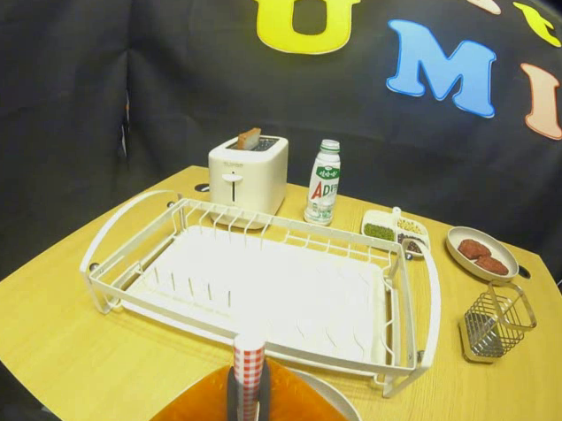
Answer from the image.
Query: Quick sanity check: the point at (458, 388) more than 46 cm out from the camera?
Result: no
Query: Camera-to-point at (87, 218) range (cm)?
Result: about 85.4 cm
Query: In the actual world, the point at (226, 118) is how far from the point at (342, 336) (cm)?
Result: about 76.6 cm
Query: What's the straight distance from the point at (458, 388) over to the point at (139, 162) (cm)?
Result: about 112.5 cm
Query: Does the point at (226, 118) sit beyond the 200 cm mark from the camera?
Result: no
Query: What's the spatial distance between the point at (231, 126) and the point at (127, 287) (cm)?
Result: about 64.8 cm
